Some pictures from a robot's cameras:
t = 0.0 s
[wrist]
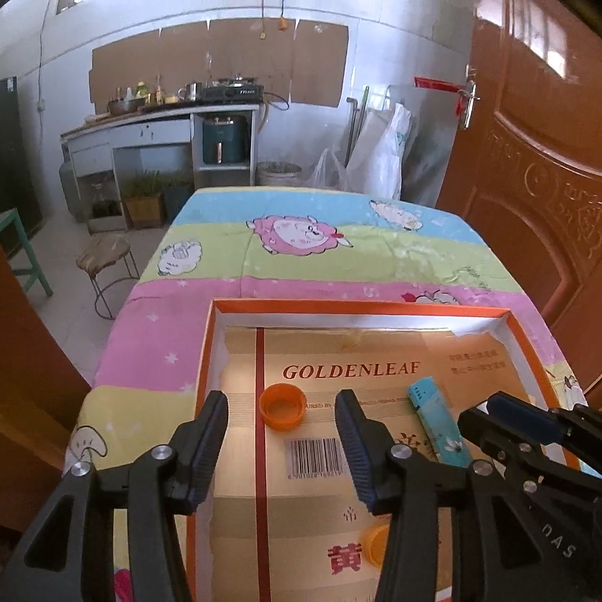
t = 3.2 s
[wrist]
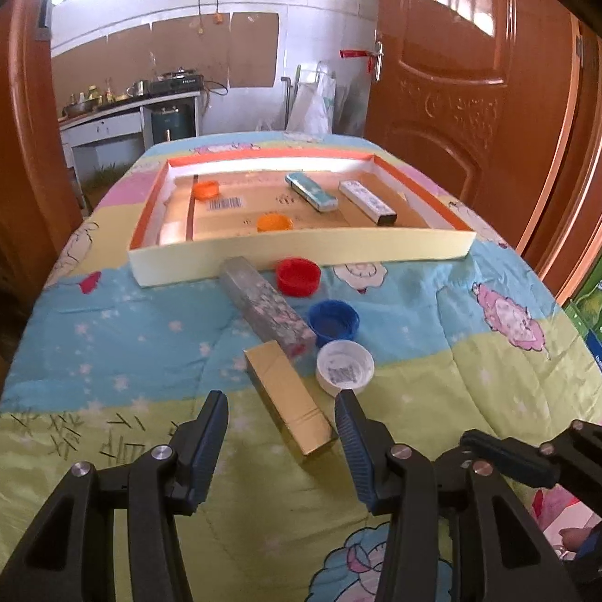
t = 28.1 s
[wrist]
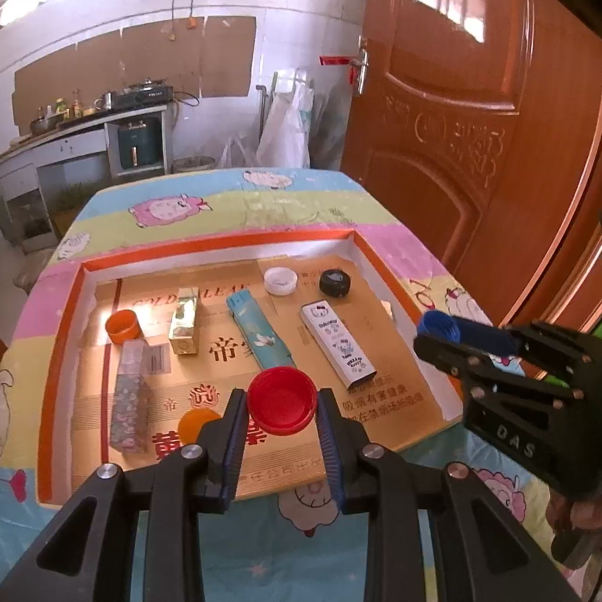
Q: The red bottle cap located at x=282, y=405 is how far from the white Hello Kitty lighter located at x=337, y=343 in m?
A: 0.105 metres.
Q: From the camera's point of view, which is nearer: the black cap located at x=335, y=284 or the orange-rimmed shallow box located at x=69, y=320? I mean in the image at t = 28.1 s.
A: The orange-rimmed shallow box.
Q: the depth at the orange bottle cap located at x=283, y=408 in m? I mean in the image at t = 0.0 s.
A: 0.183 metres.
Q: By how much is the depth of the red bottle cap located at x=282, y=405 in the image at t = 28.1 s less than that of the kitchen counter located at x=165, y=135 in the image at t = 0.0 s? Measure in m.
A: 1.045 metres.
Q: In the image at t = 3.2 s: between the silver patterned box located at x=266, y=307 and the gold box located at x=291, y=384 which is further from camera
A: The silver patterned box.
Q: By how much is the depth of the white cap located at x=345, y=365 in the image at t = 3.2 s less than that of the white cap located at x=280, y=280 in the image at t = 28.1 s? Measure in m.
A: 0.113 metres.
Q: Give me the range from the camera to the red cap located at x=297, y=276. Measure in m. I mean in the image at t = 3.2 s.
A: 0.196 metres.
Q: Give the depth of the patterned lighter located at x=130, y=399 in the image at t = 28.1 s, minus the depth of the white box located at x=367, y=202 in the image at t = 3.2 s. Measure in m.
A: -0.109 metres.
